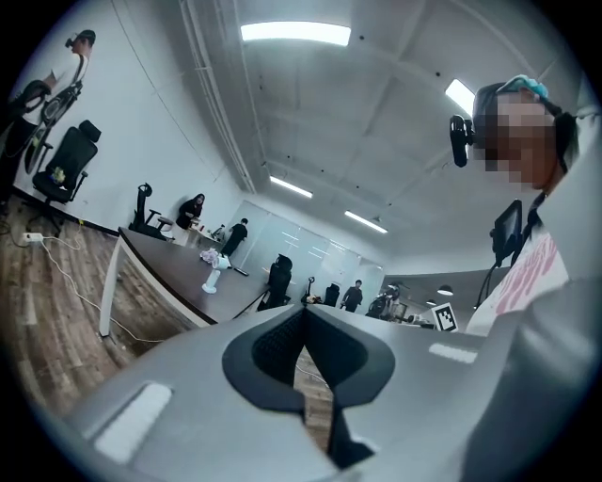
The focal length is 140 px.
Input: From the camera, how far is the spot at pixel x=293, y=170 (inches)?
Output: 155.5 inches.
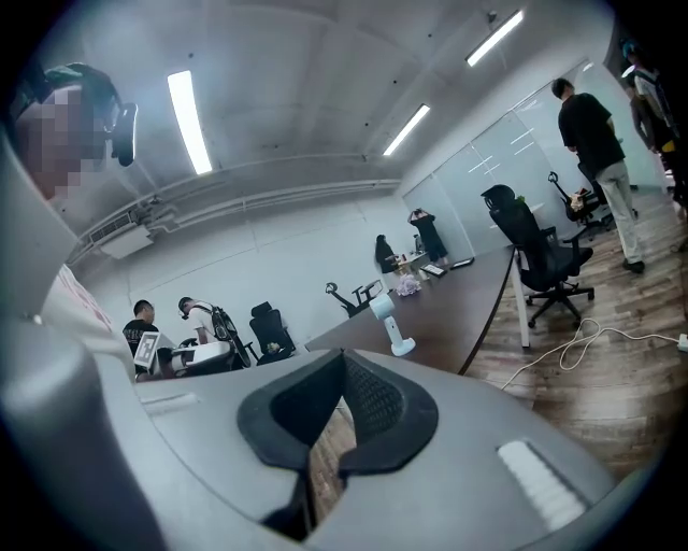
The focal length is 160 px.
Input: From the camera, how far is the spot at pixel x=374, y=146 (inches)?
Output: 132.8 inches.
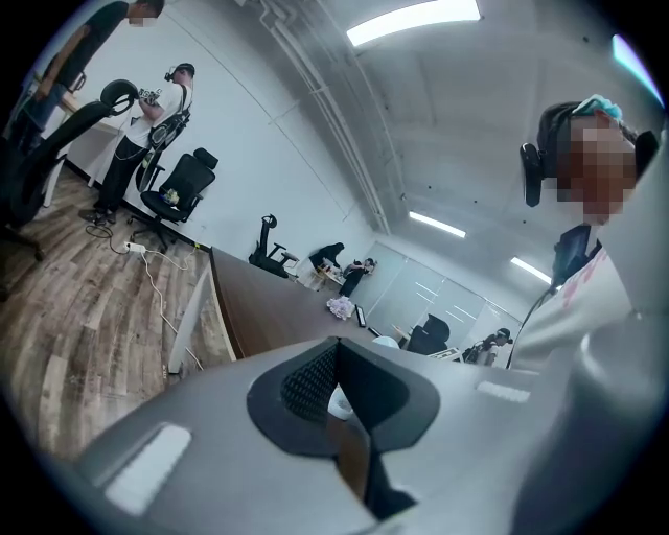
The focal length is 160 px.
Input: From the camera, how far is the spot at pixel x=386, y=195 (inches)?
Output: 150.8 inches.
